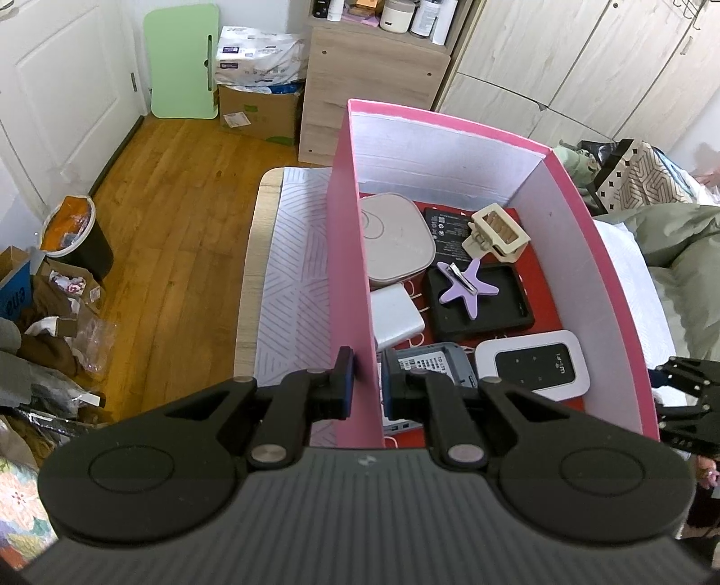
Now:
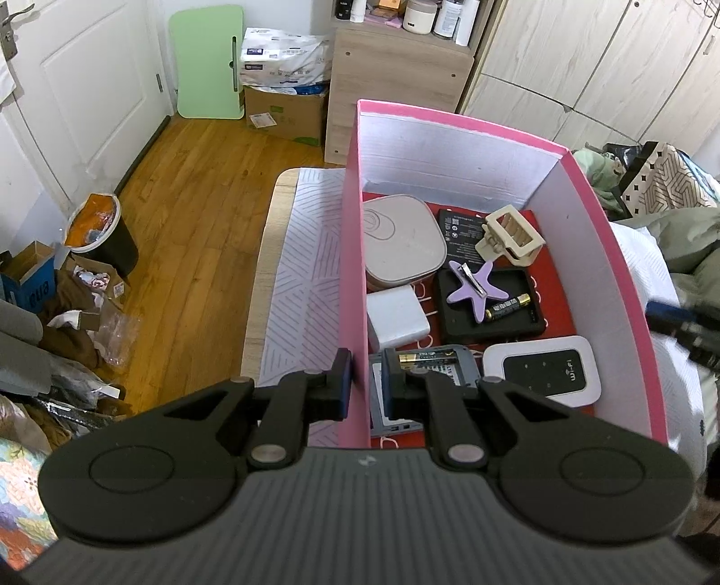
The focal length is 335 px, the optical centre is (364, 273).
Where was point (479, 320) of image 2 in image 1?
[473, 317]
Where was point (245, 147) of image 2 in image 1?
[218, 147]
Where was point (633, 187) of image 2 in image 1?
[608, 183]
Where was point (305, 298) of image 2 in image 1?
[295, 299]
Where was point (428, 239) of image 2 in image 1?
[416, 237]
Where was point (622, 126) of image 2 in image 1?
[596, 124]
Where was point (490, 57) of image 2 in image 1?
[466, 56]
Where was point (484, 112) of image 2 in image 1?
[459, 110]
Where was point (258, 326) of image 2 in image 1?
[248, 330]
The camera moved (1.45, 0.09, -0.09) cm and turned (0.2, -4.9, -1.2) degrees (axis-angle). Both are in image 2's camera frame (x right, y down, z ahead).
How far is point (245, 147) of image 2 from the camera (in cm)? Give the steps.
Same point in image 1: (218, 147)
Lens distortion: too large to triangulate
Depth ≈ 128.8 cm
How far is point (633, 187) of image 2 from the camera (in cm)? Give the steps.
Same point in image 1: (608, 183)
Lens distortion: too large to triangulate
Depth ≈ 70.1 cm
